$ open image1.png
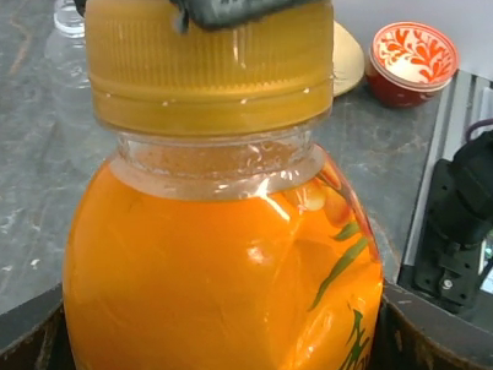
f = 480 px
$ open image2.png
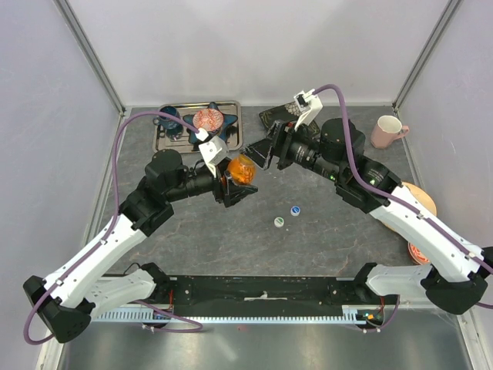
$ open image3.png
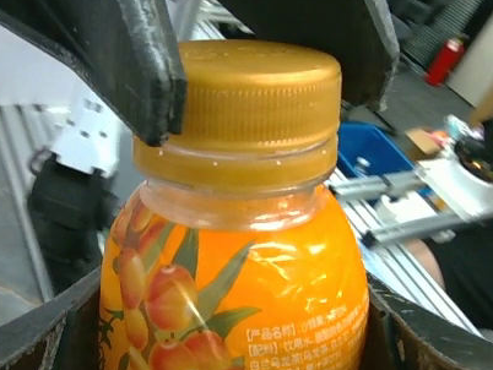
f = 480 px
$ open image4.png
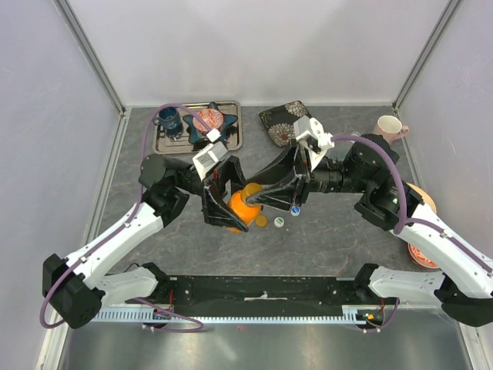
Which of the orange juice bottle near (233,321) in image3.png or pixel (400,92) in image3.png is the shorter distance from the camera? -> The orange juice bottle near (233,321) in image3.png.
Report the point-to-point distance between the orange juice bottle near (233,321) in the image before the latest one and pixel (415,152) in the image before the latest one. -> About 265 cm.
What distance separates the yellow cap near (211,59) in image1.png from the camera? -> About 6 cm.
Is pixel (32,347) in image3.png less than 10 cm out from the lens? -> Yes.
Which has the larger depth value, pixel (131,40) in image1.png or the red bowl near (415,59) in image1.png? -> The red bowl near (415,59) in image1.png.
